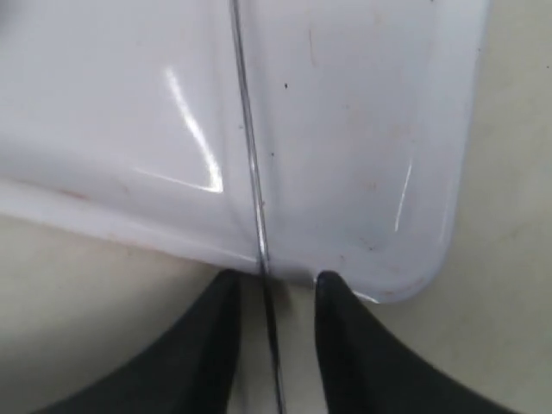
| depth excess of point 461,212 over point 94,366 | 65 mm |
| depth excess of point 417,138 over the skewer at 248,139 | 33 mm |
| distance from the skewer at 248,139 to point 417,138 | 70 mm |
